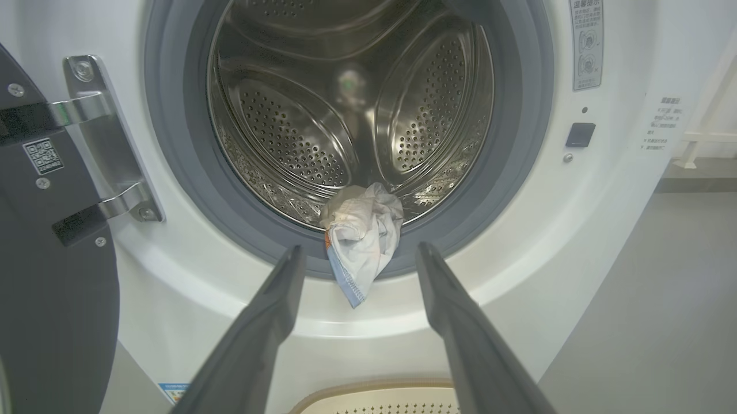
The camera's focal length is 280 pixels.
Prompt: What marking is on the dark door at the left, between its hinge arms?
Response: It has a small square label with a QR-style code.

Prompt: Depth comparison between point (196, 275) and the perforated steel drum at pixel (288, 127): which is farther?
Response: the perforated steel drum at pixel (288, 127)

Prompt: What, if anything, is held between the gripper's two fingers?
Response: Nothing is held; the fingers are open and apart.

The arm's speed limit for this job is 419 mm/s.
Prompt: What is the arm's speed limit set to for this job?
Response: 419 mm/s

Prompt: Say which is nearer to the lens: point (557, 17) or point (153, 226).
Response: point (557, 17)

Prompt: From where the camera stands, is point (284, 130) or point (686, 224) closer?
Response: point (284, 130)

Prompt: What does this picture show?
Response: A gripper is in front of an open white front-loading washing machine, with a crumpled pale cloth hanging over the rim of its metal drum.

